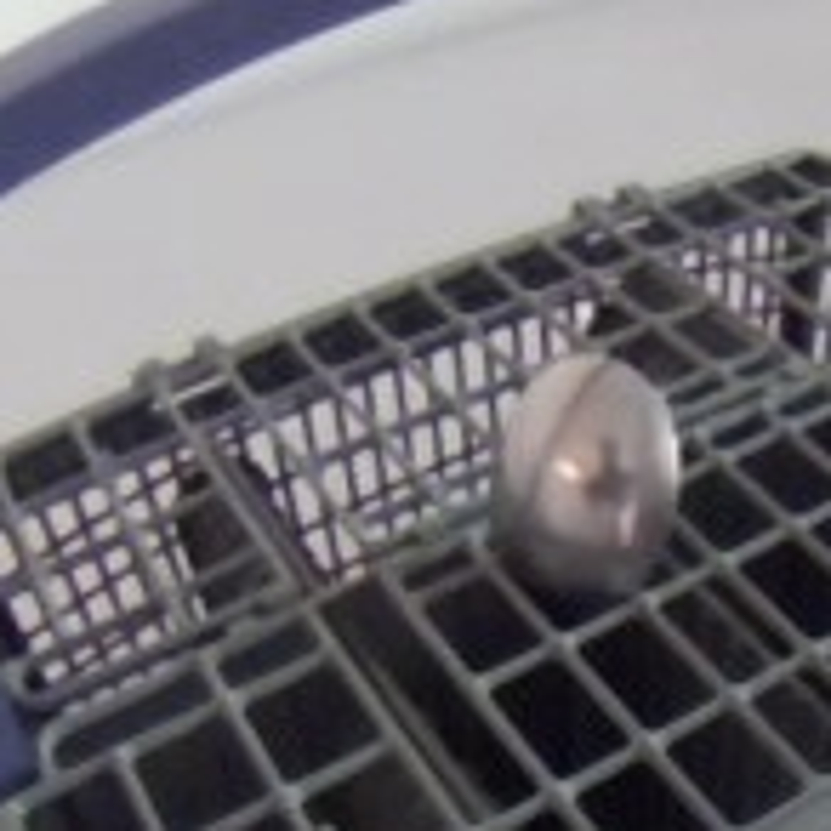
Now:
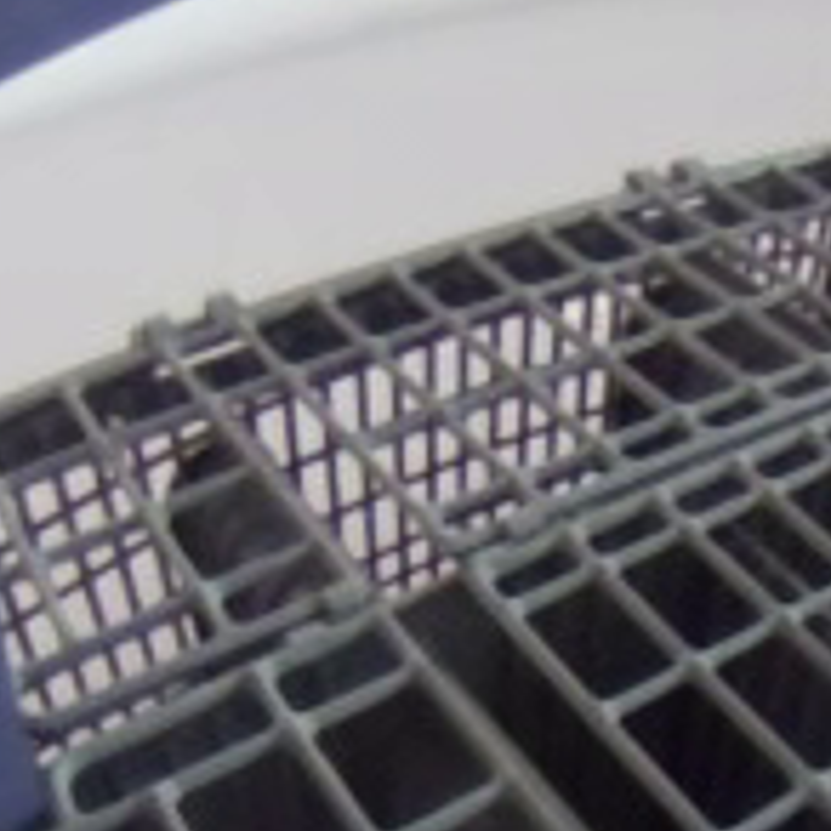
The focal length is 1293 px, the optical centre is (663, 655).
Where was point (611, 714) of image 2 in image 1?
[483, 686]
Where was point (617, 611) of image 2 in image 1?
[499, 601]
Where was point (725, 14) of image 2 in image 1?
[751, 17]
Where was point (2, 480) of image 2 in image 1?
[20, 506]
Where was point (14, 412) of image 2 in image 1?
[32, 448]
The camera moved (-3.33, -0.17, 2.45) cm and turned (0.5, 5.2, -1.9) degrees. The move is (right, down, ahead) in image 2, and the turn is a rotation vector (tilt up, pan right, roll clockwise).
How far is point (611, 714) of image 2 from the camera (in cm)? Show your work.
Match in image 1: (483, 686)
Lens distortion: small
Without the rotation = (483, 686) rotated by (-0.5, -5.2, 1.9) degrees = (360, 690)
Parallax in x = 360 - 611 = -251 px
Pixels from centre = 360 - 663 = -303 px
Depth = (focal length * move right - pixels from centre * move ahead) / parallax = (1293 * (-3.33) - (-303) * 2.45) / (-251) = (-4305.69 - (-742.35)) / (-251) = -3563.34 / (-251) = 14.2 cm
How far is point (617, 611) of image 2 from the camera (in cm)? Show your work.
Match in image 1: (499, 601)
Lens distortion: small
Without the rotation = (499, 601) rotated by (-0.5, -5.2, 1.9) degrees = (380, 604)
Parallax in x = 380 - 617 = -237 px
Pixels from centre = 380 - 663 = -283 px
Depth = (focal length * move right - pixels from centre * move ahead) / parallax = (1293 * (-3.33) - (-283) * 2.45) / (-237) = (-4305.69 - (-693.35)) / (-237) = -3612.34 / (-237) = 15.2 cm
